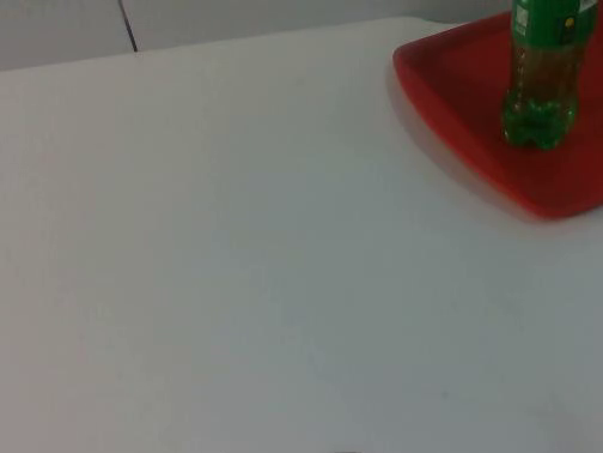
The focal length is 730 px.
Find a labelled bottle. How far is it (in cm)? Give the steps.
Location: (544, 72)
Endpoints: (510, 69), (578, 75)
Apparent size = sqrt((578 - 510)**2 + (75 - 69)**2) = 68 px
Actual size ~ 5.2 cm
Distance = focal length * actual size / apparent size = 730 * 5.2 / 68 = 55.8 cm
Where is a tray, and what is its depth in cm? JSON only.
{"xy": [598, 157], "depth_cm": 60.0}
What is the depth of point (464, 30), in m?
0.71
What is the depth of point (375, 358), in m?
0.48
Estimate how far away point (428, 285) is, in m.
0.52
